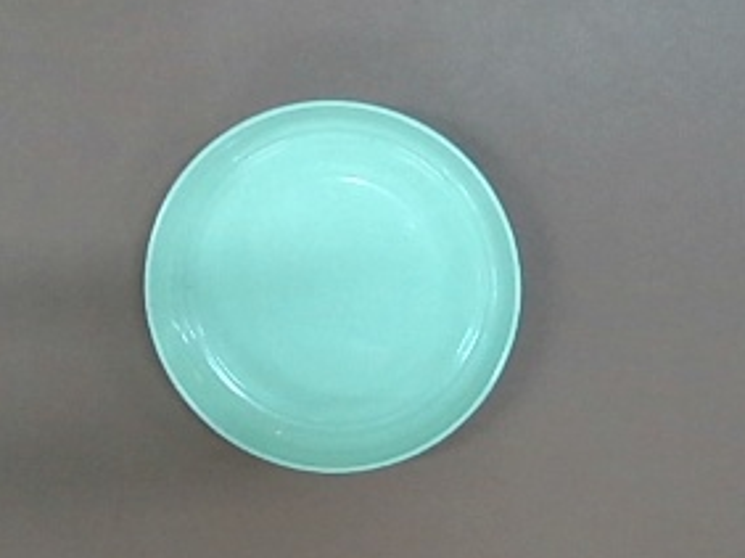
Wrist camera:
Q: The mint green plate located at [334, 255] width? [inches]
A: 7.8 inches
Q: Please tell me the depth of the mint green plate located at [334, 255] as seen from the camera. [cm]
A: 55.7 centimetres
